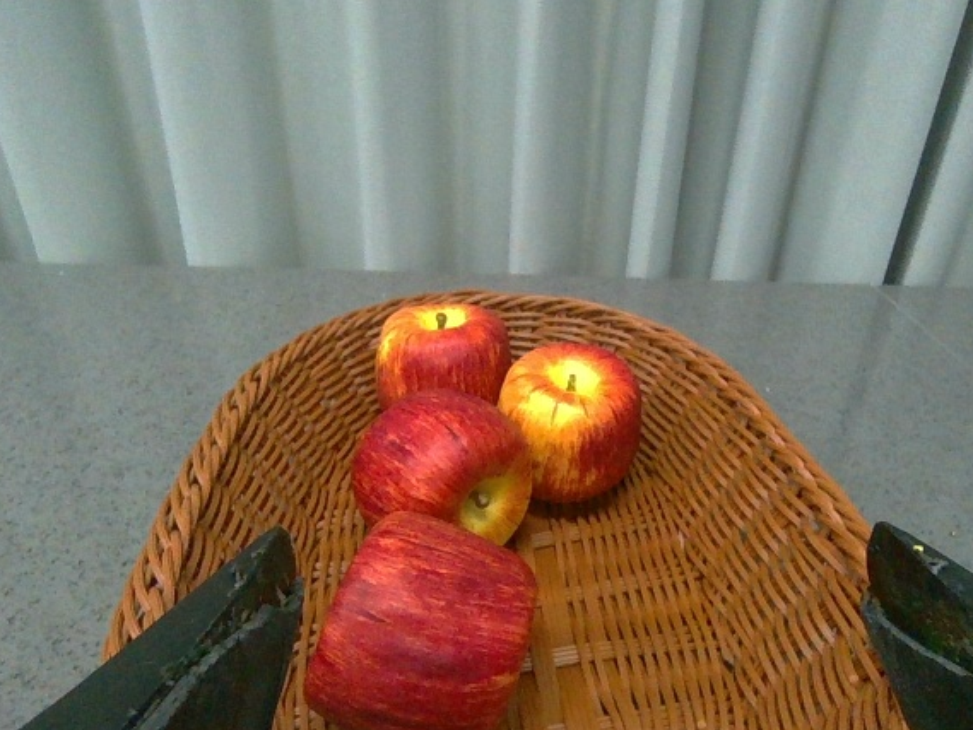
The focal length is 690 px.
In gripper coordinates, how is the wicker basket at pixel <715, 621> offset from the fingertips?
A. 7.3 centimeters left, 14.1 centimeters down, 10.7 centimeters forward
B. 7.3 centimeters right, 14.1 centimeters up, 10.7 centimeters forward
C. 7.3 centimeters right, 14.1 centimeters down, 10.7 centimeters forward
D. 7.3 centimeters left, 14.1 centimeters up, 10.7 centimeters forward
Answer:
C. 7.3 centimeters right, 14.1 centimeters down, 10.7 centimeters forward
